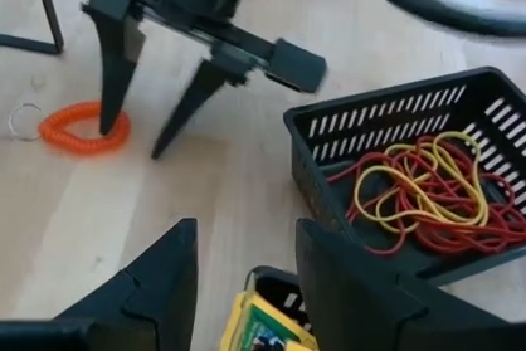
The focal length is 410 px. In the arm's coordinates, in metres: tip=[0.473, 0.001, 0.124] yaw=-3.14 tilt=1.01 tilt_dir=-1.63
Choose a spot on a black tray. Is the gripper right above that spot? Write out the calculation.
Black tray: at (432, 170)
Where the gripper would land: (206, 346)
Gap right in the image ≈ 0.144 m
Gap up in the image ≈ 0.103 m
Image right, in the arm's axes = (cos(yaw), sin(yaw)) = (cos(-3.14), sin(-3.14)) = (-1.000, -0.002)
Image up, in the arm's axes = (-sin(yaw), cos(yaw)) = (0.002, -1.000)
Move = gap right × image right + gap up × image up = 0.144 × (-1.000, -0.002) + 0.103 × (0.002, -1.000) = (-0.144, -0.103) m
Target = tip + move = (0.473, 0.001) + (-0.144, -0.103) = (0.329, -0.102) m
Distance to move = √((-0.144)² + (-0.103)²) = 0.177 m
Lined up (within 0.02 m)? 0.177 ≥ 0.02, so no
